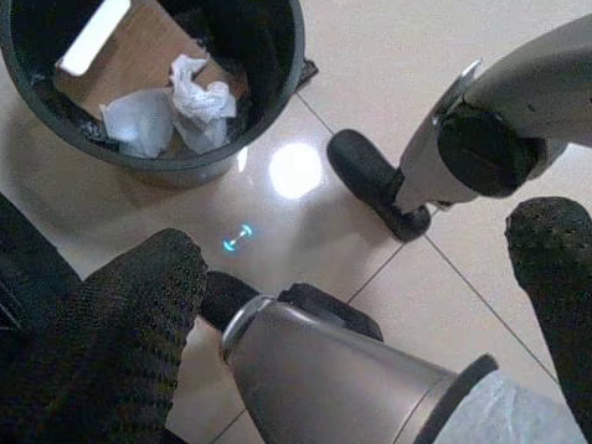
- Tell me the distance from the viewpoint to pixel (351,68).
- 690 millimeters.
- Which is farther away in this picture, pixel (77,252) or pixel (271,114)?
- Pixel (77,252).
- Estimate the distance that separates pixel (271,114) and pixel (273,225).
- 257 millimeters.
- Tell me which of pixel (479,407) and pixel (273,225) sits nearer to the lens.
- Pixel (479,407).
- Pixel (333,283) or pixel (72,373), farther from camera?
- Pixel (333,283).
